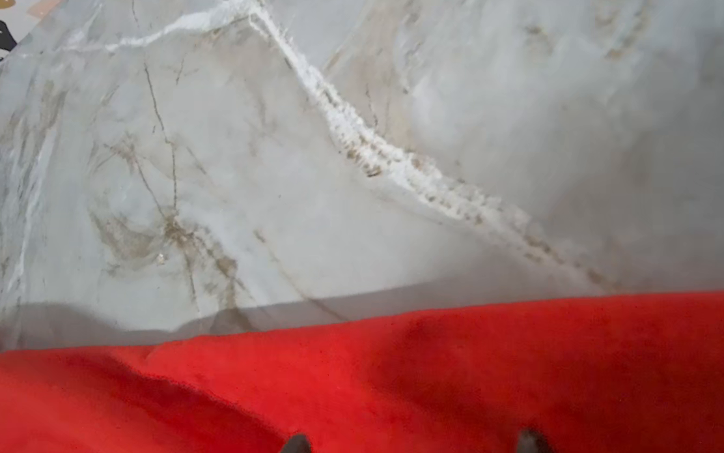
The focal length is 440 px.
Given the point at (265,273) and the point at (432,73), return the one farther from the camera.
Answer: The point at (265,273) is farther.
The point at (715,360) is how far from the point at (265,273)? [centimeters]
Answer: ~13.1 centimeters
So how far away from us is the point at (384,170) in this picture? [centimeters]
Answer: It's roughly 13.4 centimeters from the lens.
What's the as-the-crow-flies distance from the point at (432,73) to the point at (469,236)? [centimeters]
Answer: 4.8 centimeters
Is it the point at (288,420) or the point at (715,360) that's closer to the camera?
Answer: The point at (715,360).
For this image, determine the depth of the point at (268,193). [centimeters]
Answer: 16.7 centimeters or so.
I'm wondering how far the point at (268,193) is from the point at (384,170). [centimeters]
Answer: I get 5.3 centimeters.
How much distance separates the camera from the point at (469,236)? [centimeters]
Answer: The camera is 11.2 centimeters from the point at (469,236).
